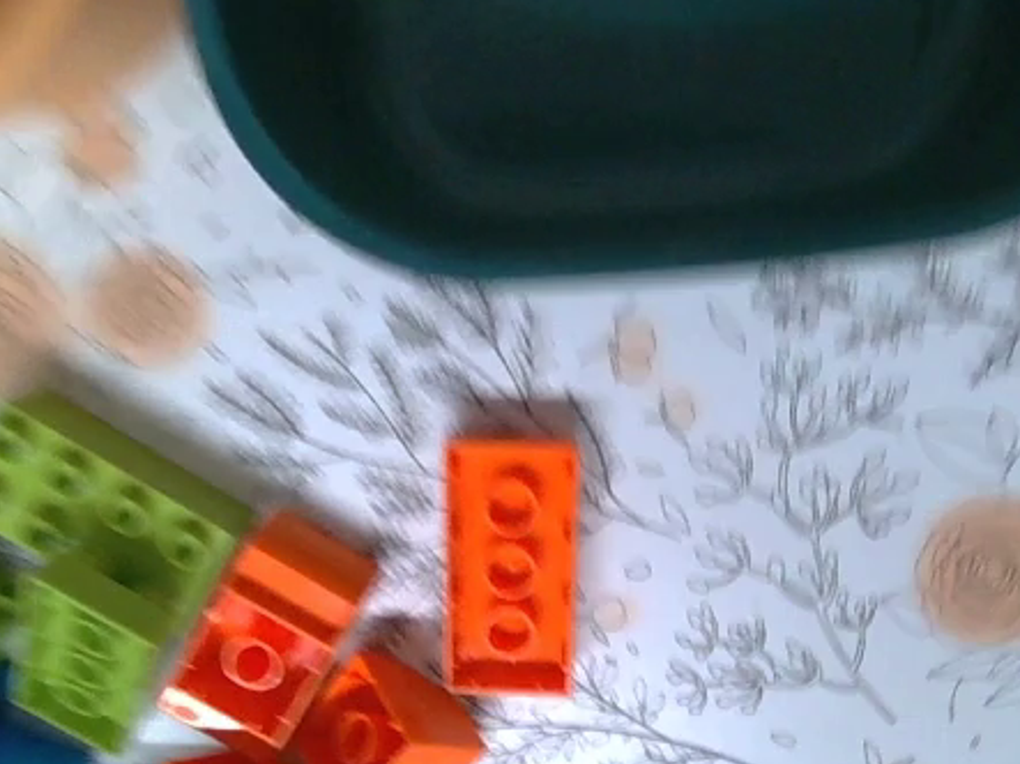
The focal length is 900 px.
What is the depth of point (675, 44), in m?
0.196
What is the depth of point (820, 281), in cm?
20.9
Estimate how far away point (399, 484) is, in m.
0.227
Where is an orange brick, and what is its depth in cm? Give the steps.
Position in the image: (512, 564)
Edge pixels: (512, 436), (512, 693)
Size in pixels = 693 − 436 = 257 px
True size ≈ 6.5 cm
Distance from the camera = focal length × true size / size in pixels = 900 × 6.5 / 257 = 22.8 cm
